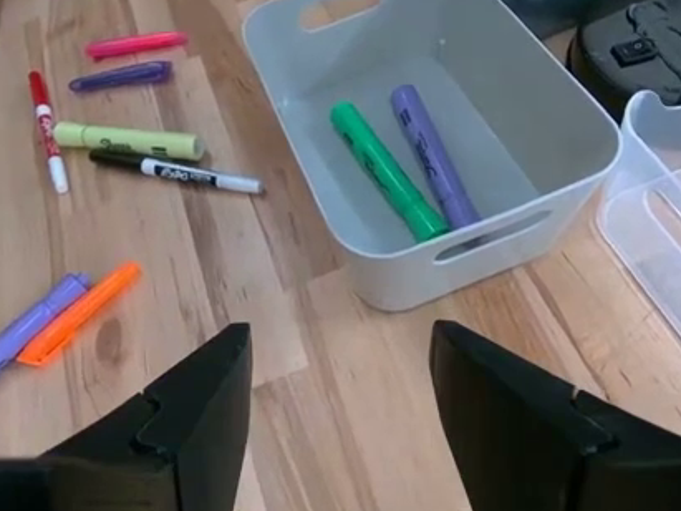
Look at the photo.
Find the depth of the spot at pixel (415, 501). No need to be exact. Answer in a sentence. The spot at pixel (415, 501) is at a depth of 260 mm.
Find the depth of the spot at pixel (531, 475). No need to be exact. Answer in a sentence. The spot at pixel (531, 475) is at a depth of 72 mm.
Find the depth of the purple marker located at (429, 150). No need to be exact. Answer in a sentence. The purple marker located at (429, 150) is at a depth of 333 mm.
Find the depth of the spot at pixel (82, 198). No need to be exact. Answer in a sentence. The spot at pixel (82, 198) is at a depth of 371 mm.
Find the depth of the spot at pixel (191, 180). No need to be exact. Answer in a sentence. The spot at pixel (191, 180) is at a depth of 361 mm.
